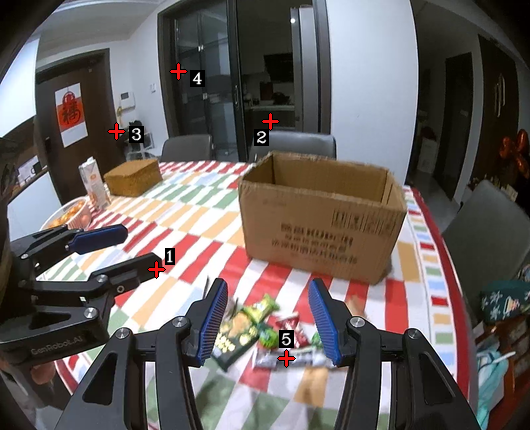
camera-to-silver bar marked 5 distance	21 centimeters
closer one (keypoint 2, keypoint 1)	Keypoint 1
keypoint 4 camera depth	139 centimeters
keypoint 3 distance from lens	158 centimeters
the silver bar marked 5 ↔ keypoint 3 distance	248 centimeters
